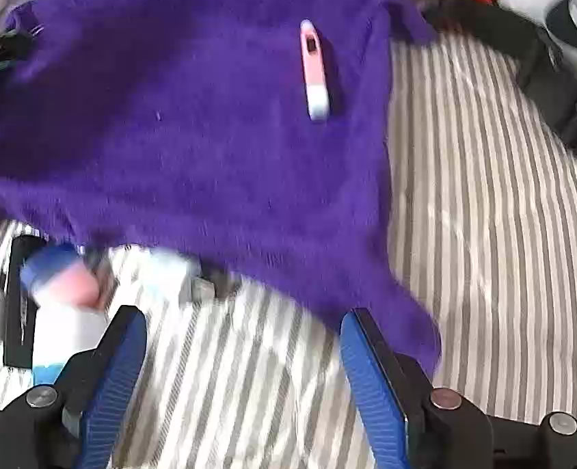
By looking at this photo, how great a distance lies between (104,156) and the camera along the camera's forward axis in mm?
240

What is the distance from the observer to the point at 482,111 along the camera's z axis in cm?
24.4

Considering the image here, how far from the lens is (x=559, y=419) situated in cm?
6.8

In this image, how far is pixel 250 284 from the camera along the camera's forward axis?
200 mm

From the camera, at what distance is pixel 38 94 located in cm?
27.8

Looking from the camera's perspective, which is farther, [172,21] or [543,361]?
[172,21]

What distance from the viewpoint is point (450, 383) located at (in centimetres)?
17.1

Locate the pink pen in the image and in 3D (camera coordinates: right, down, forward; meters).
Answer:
(317, 67), at (0.019, -0.101, 0.241)

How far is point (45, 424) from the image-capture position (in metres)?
0.064

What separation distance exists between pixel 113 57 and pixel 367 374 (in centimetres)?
30.0

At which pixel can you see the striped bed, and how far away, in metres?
(543,292), 0.186 metres

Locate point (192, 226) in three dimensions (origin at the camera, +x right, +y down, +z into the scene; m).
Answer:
(-0.041, -0.003, 0.176)

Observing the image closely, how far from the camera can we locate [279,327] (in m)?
0.189

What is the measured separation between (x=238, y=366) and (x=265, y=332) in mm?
20

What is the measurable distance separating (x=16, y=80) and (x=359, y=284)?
1.077 ft

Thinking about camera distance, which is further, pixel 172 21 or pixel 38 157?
pixel 172 21

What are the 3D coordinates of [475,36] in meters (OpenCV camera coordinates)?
(0.150, -0.150, 0.278)
